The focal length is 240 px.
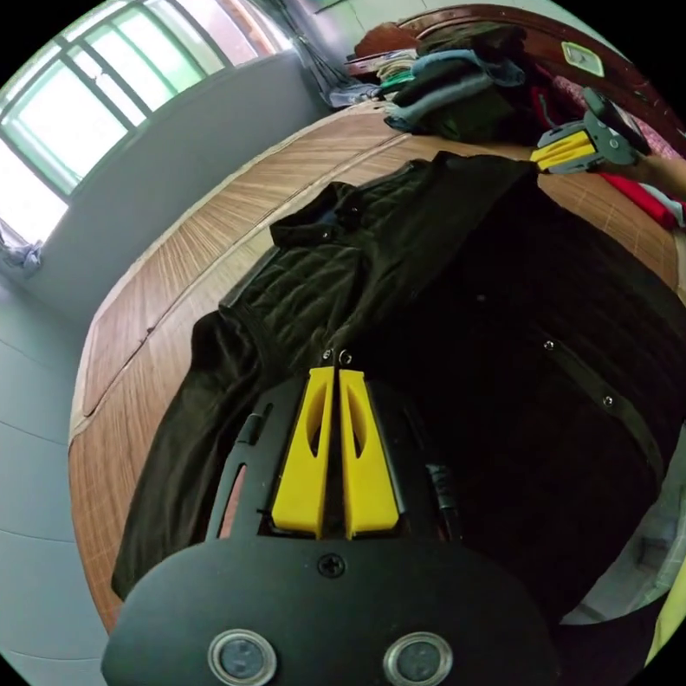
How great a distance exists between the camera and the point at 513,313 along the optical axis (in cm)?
25.4

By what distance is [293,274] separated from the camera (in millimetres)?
407

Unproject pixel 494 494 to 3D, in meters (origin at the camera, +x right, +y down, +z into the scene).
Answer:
(0.142, 0.133, 0.170)

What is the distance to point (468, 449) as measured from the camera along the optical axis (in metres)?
0.200

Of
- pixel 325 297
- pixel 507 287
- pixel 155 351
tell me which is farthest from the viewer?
pixel 155 351

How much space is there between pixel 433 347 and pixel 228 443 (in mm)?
267

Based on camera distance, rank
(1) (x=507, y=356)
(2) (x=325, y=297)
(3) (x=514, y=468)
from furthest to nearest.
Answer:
(2) (x=325, y=297) → (1) (x=507, y=356) → (3) (x=514, y=468)

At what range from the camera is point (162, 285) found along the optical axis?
0.661 meters

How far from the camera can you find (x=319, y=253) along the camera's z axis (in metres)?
0.419

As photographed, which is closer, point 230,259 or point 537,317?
point 537,317

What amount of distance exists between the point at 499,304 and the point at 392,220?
0.227 m

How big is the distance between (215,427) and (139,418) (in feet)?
0.923

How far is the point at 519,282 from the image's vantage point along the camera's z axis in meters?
0.271

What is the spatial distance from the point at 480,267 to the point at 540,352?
0.140 m

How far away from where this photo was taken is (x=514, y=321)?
0.816 feet

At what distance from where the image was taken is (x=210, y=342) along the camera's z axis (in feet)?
1.221

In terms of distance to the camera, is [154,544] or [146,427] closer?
[154,544]

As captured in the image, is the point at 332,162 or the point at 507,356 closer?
the point at 507,356

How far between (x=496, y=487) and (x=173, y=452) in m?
0.451

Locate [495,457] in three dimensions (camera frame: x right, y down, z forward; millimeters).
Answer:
(146, 103, 187)

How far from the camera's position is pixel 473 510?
6.64 inches

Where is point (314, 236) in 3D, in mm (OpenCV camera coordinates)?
(-50, -201, 435)

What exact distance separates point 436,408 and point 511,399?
8.1 cm
